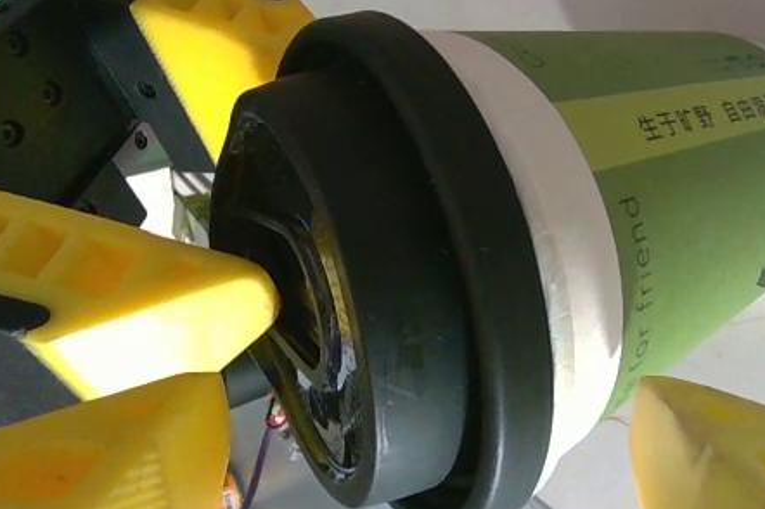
**If the image is revealed gradually from the bottom up, which of the cup located at [686, 182] or the lid located at [392, 270] appears first?
Options: the lid | the cup**
the lid

**Which side of the cup located at [686, 182] do I nudge, left or right, so it ends up closer to the middle of the image?
Options: left | right**
right

**If the gripper must move away from the cup located at [686, 182], should it shift left or right in this view?
Options: left | right**
left

